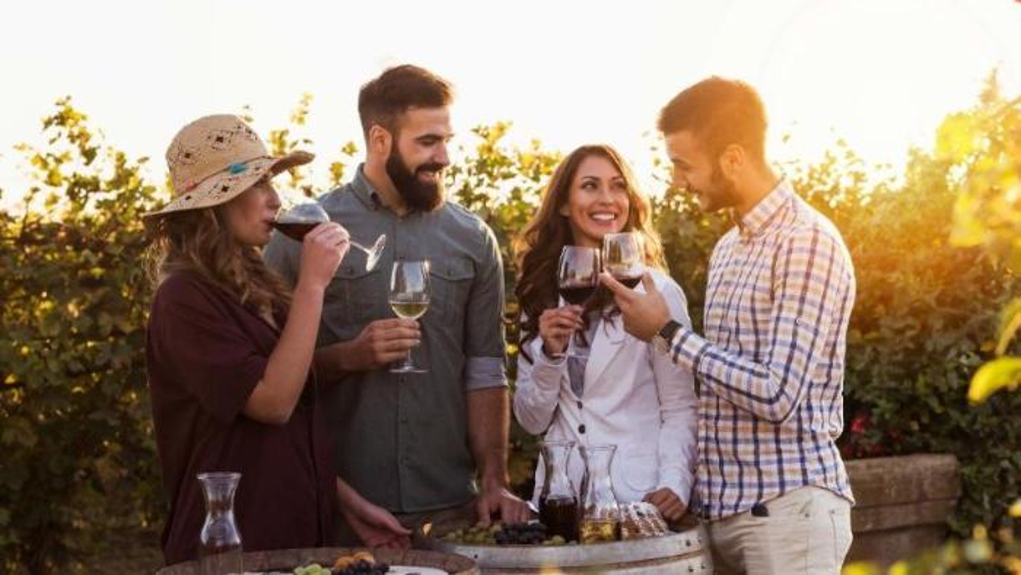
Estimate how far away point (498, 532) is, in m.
3.250
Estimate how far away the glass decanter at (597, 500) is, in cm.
330.9
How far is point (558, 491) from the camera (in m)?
3.395
